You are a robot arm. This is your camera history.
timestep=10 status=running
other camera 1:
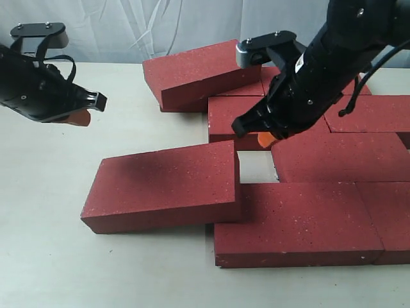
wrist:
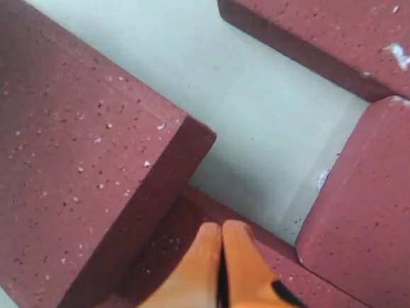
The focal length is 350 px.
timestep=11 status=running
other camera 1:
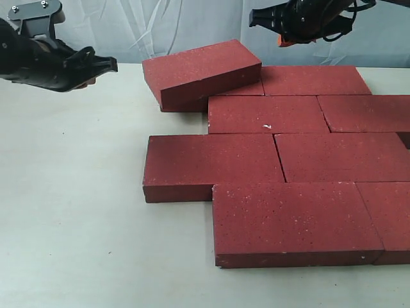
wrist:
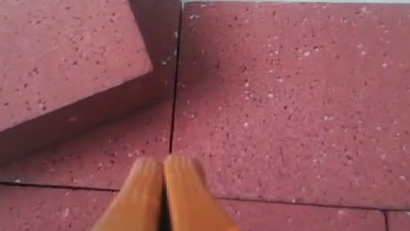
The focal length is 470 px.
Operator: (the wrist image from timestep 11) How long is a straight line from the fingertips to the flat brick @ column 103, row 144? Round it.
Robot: The flat brick @ column 103, row 144 is 0.15 m away.
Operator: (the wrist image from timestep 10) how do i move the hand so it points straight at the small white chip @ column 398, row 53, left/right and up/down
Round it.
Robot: Correction is 0.10 m to the right and 0.06 m up.
